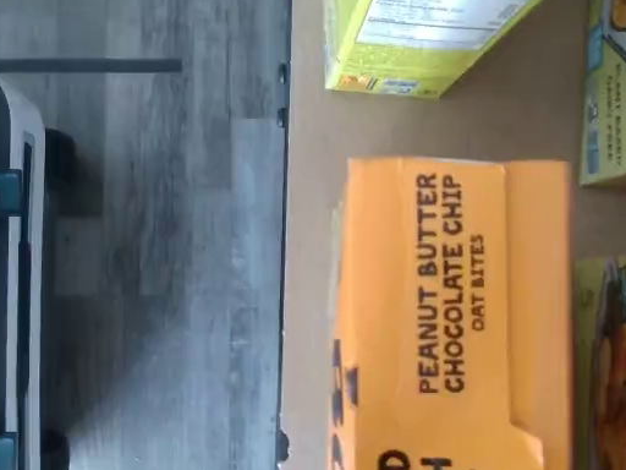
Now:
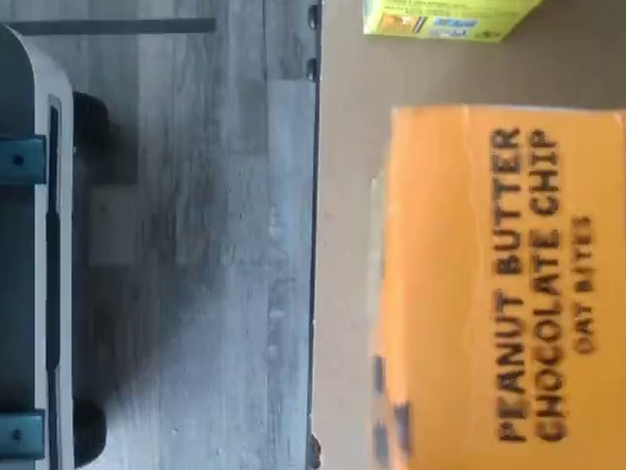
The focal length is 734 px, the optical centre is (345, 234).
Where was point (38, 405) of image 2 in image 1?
[9, 428]
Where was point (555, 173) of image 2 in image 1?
[459, 205]
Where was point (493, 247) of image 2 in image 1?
[417, 256]
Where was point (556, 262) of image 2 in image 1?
[460, 266]
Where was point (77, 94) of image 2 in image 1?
[48, 130]
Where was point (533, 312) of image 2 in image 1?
[444, 302]
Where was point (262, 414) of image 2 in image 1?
[223, 441]
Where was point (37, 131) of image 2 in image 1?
[12, 166]
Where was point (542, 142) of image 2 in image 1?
[451, 184]
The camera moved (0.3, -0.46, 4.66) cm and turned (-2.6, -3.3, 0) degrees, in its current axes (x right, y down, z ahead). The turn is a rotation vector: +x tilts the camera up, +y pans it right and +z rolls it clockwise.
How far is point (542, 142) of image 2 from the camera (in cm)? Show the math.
In image 1: (451, 184)
Lens distortion: small
With the camera's turn undone = (451, 184) rotated by (2.6, 3.3, 0) degrees = (495, 150)
Disparity in x = 495 - 542 = -47 px
Pixels from centre = 495 - 345 = 150 px
Depth = (focal length * move right - pixels from centre * move ahead) / disparity = (734 * 0.3 - 150 * 4.66) / (-47) = (220.2 - 699) / (-47) = -478.8 / (-47) = 10.2 cm
